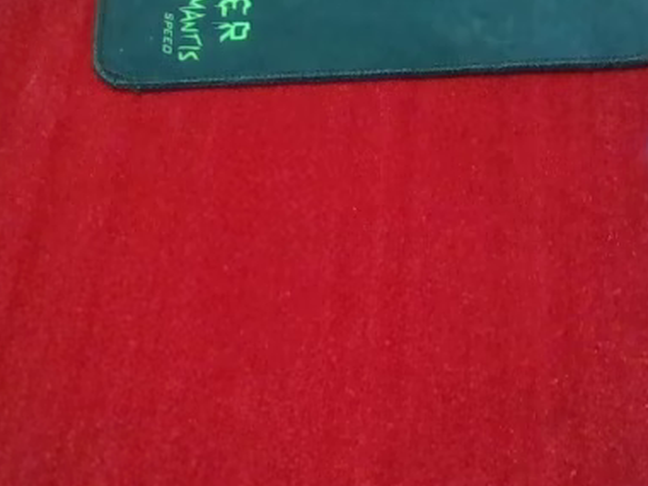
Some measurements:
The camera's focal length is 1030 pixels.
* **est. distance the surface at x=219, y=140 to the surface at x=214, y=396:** 11 cm
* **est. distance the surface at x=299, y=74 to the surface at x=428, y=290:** 11 cm
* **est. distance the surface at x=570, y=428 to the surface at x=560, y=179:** 10 cm
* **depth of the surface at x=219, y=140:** 42 cm
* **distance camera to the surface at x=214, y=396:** 37 cm
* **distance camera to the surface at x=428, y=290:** 39 cm
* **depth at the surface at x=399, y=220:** 40 cm
